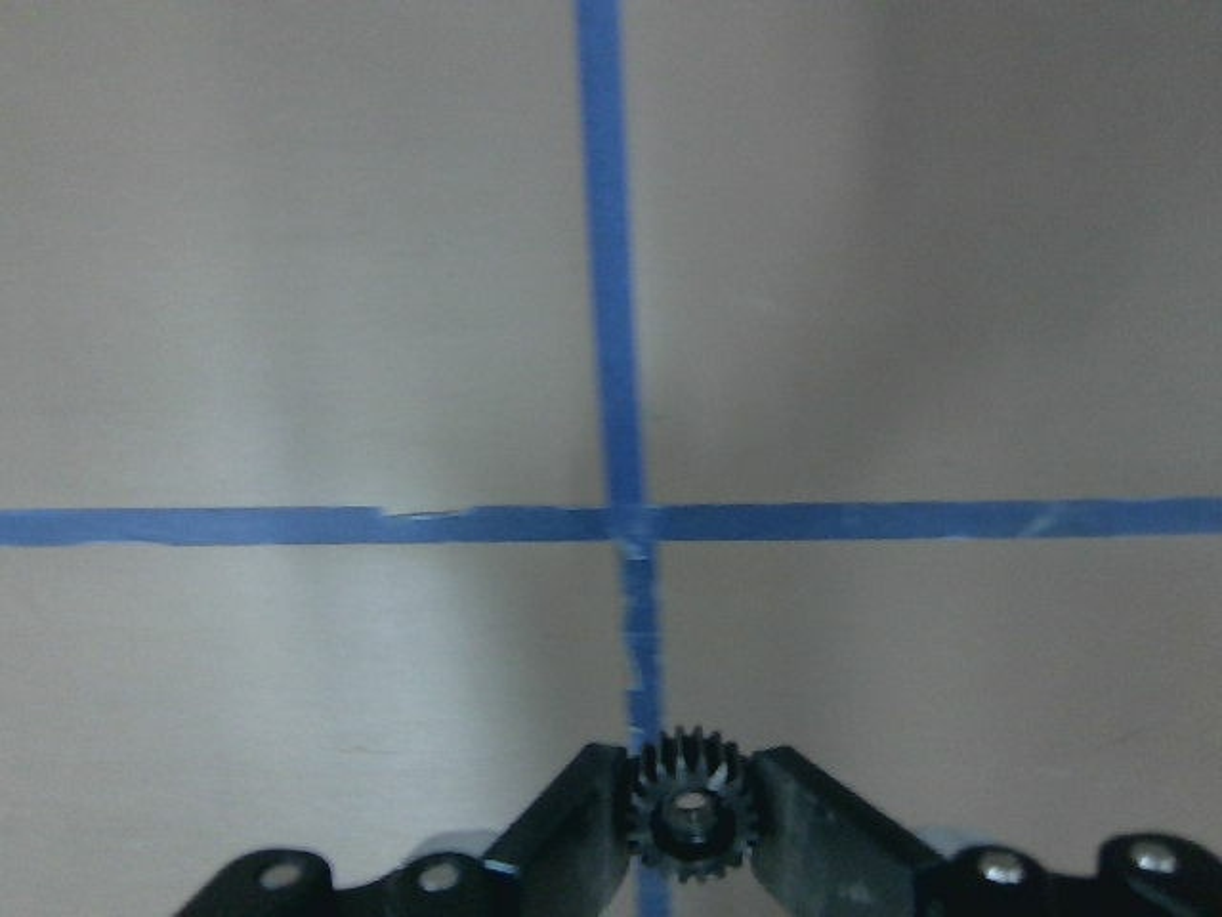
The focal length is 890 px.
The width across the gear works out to 18 mm.
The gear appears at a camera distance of 133 mm.
